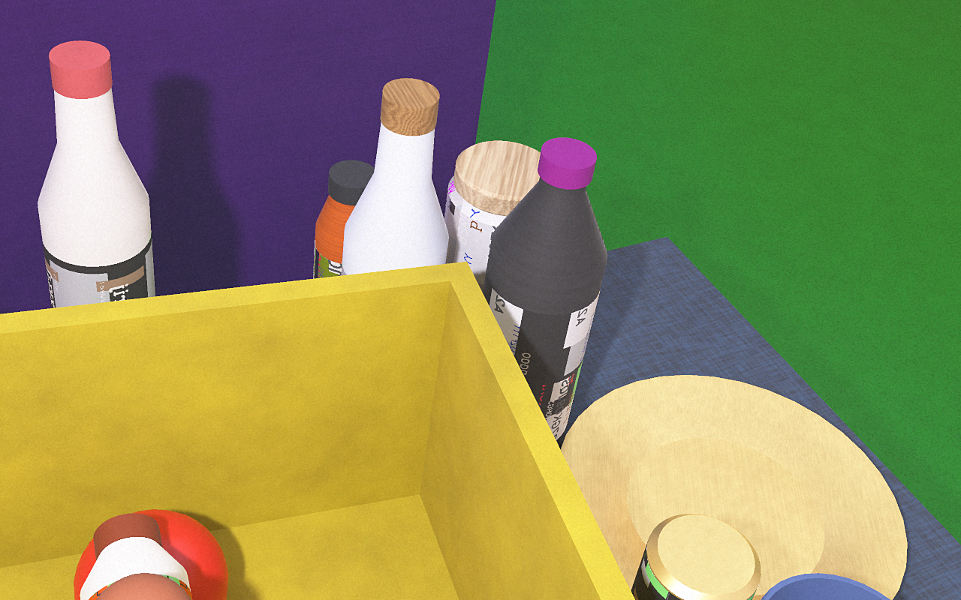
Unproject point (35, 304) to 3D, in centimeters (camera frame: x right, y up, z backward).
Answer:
(-41.3, -0.5, -112.5)

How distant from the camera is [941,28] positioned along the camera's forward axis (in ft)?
10.032

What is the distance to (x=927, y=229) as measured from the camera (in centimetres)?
235.9

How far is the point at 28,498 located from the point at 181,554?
0.318ft

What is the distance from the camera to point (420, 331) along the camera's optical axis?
2.085ft

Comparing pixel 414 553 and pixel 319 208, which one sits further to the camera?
pixel 319 208

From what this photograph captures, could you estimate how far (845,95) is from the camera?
2728mm

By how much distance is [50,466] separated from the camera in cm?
61.4

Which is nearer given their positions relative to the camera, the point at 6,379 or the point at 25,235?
the point at 6,379

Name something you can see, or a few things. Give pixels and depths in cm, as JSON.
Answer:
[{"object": "plate", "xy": [736, 478], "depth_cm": 76.9}]

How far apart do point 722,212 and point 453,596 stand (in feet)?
5.708

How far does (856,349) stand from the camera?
2052 millimetres

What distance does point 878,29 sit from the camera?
3.009 meters

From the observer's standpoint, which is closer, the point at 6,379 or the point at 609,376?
the point at 6,379

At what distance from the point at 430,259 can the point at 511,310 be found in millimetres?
54

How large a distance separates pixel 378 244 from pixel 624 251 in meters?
0.321

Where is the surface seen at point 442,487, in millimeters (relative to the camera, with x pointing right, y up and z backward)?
(-21, -105, -677)

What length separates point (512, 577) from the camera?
22.84 inches
